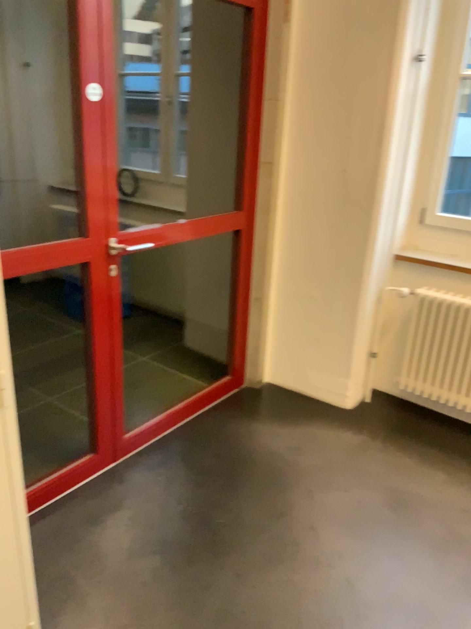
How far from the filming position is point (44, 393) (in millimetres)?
3059

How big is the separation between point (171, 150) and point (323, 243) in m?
1.57

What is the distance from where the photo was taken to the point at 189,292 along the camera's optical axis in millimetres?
3680

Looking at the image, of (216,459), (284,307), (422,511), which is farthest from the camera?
(284,307)

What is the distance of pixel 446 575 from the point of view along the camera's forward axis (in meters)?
1.98

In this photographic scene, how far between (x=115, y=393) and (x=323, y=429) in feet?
3.83

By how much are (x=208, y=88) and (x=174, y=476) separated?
2.21m

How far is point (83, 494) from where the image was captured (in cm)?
227

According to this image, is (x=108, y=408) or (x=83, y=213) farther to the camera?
(x=108, y=408)

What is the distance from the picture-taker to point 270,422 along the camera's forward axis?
2912 millimetres

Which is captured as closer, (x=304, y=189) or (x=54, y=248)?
(x=54, y=248)

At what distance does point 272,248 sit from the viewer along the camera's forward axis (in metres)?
3.01

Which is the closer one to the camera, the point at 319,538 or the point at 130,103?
the point at 319,538

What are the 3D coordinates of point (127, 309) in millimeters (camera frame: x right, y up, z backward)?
(-859, -16, -4223)

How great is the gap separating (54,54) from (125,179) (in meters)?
1.26

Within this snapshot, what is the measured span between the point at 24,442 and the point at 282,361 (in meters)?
1.50

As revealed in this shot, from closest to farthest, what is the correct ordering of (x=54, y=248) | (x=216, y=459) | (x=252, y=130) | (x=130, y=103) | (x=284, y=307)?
1. (x=54, y=248)
2. (x=216, y=459)
3. (x=252, y=130)
4. (x=284, y=307)
5. (x=130, y=103)

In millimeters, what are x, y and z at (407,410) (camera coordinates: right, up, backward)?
(1020, -606, -3105)

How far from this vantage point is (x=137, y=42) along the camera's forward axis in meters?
3.79

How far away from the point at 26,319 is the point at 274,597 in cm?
302

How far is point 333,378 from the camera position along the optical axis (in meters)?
3.06

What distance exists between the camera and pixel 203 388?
314cm

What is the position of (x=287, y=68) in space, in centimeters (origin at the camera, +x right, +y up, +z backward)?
(27, 123, -270)
